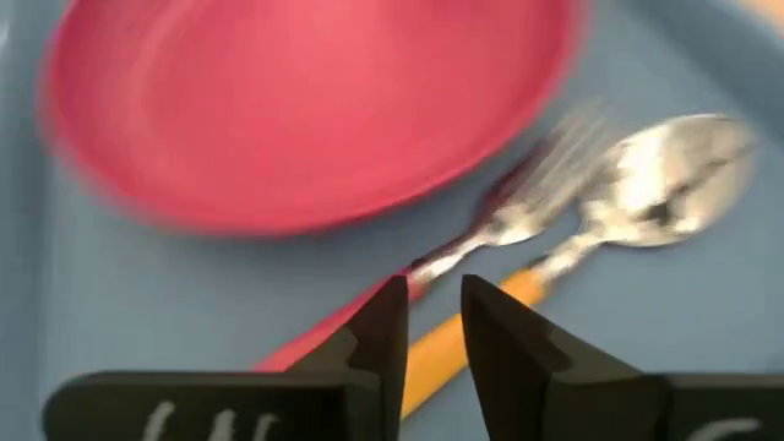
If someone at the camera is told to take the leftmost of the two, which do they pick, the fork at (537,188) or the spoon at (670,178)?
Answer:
The fork.
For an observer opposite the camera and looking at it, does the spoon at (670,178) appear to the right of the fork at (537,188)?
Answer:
No.
